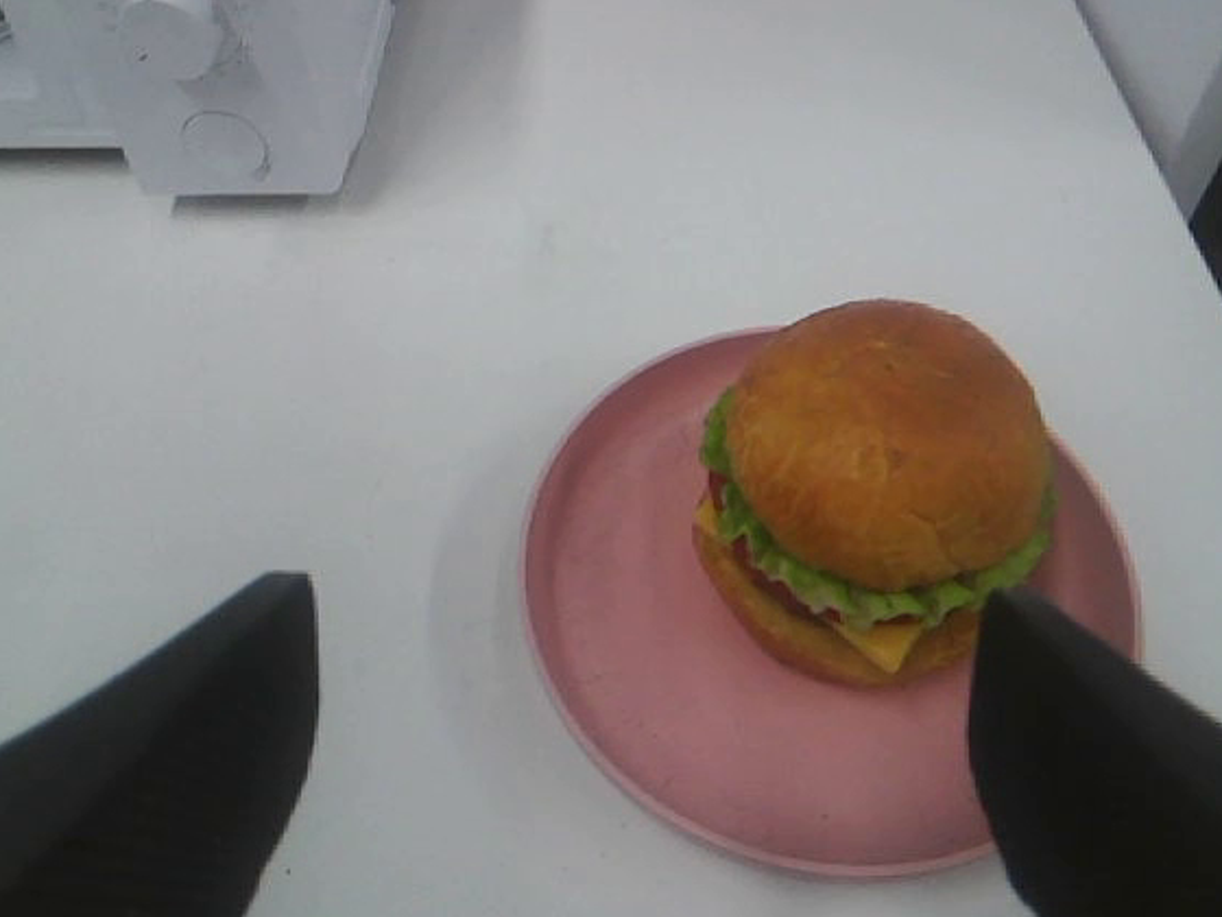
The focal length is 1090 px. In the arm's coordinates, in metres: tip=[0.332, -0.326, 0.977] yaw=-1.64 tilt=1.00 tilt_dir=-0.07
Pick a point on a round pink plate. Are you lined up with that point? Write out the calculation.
Round pink plate: pixel (633, 695)
Going straight down, the gripper lands: below the picture
Error right in the picture ≈ -0.001 m
Error up in the picture ≈ 0.080 m
Picture right, in the arm's axes = (cos(yaw), sin(yaw)) = (cos(-1.64), sin(-1.64)) = (-0.069, -0.998)
Picture up, in the arm's axes = (-sin(yaw), cos(yaw)) = (0.998, -0.069)
Move = error right * picture right + error up * picture up = -0.001 * (-0.069, -0.998) + 0.080 * (0.998, -0.069) = (0.080, -0.005) m
Target = tip + move = (0.332, -0.326) + (0.080, -0.005) = (0.412, -0.331) m
Length of the move = sqrt(0.080^2 + (-0.005)^2) = 0.080 m
Lined up (within 0.02 m)? 0.080 >= 0.02, so no
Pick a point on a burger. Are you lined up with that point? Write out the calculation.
Burger: pixel (880, 490)
Going straight down, the gripper lands: below the picture
Error right in the picture ≈ 0.069 m
Error up in the picture ≈ 0.109 m
Picture right, in the arm's axes = (cos(yaw), sin(yaw)) = (cos(-1.64), sin(-1.64)) = (-0.069, -0.998)
Picture up, in the arm's axes = (-sin(yaw), cos(yaw)) = (0.998, -0.069)
Move = error right * picture right + error up * picture up = 0.069 * (-0.069, -0.998) + 0.109 * (0.998, -0.069) = (0.104, -0.076) m
Target = tip + move = (0.332, -0.326) + (0.104, -0.076) = (0.436, -0.402) m
Length of the move = sqrt(0.104^2 + (-0.076)^2) = 0.129 m
Lined up (within 0.02 m)? 0.129 >= 0.02, so no
